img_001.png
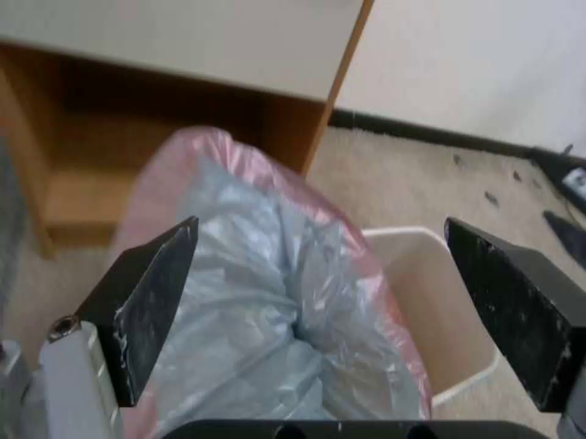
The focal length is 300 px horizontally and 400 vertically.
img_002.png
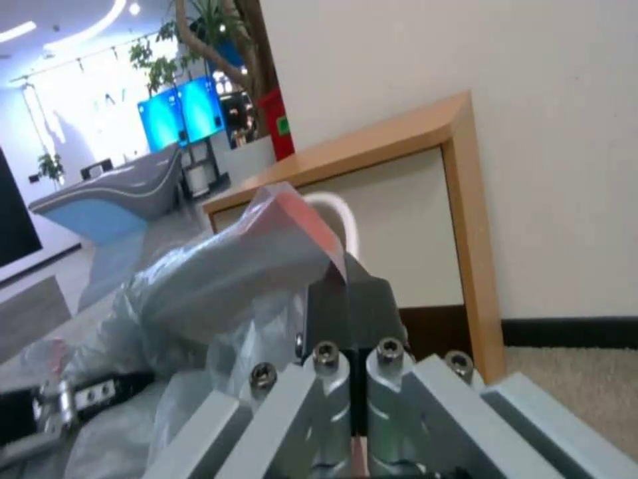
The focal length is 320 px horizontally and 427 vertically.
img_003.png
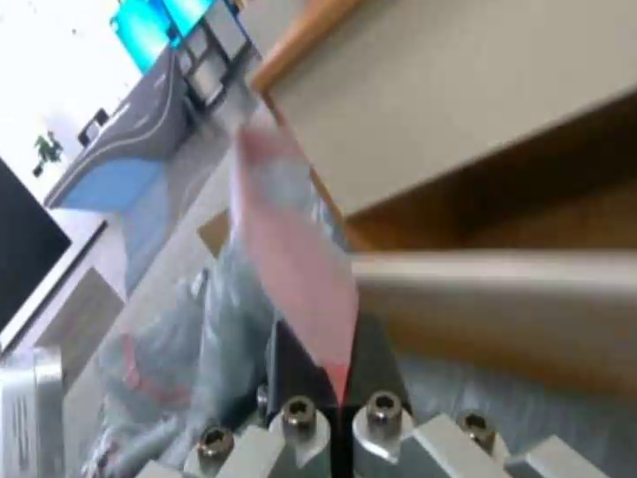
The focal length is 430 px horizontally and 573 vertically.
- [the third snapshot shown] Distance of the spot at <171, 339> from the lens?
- ~941 millimeters
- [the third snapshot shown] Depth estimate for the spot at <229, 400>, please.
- ~639 millimeters
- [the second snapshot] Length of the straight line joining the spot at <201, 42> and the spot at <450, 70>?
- ~969 millimeters
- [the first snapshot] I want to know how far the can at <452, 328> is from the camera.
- ~362 millimeters
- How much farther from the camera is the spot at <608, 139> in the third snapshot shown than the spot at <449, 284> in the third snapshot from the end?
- 279 millimeters
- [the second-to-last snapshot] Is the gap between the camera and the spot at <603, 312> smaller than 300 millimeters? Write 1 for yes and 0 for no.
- 0
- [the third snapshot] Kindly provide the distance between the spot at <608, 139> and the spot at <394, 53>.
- ~418 millimeters
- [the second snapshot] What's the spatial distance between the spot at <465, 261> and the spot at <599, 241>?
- ~451 millimeters
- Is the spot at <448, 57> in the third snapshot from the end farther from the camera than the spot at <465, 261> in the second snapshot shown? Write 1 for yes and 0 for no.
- 1
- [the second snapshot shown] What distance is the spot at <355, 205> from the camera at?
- ~432 millimeters
